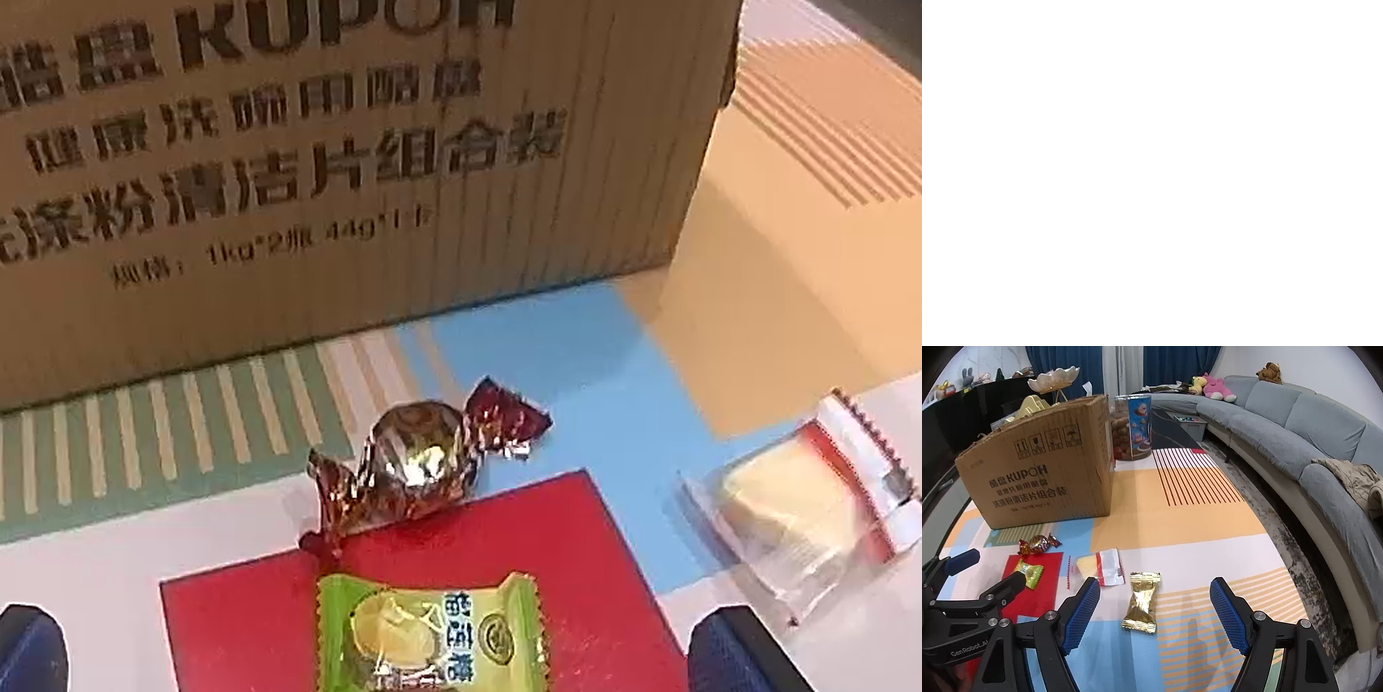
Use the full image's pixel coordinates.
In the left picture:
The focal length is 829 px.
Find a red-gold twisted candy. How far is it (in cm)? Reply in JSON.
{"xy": [415, 468], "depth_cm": 16.8}
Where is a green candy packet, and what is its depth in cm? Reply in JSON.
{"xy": [435, 653], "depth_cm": 14.4}
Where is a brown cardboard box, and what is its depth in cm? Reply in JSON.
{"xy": [199, 37], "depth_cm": 13.9}
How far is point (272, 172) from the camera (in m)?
0.167
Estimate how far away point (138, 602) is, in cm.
16.7
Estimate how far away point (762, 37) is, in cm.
34.9
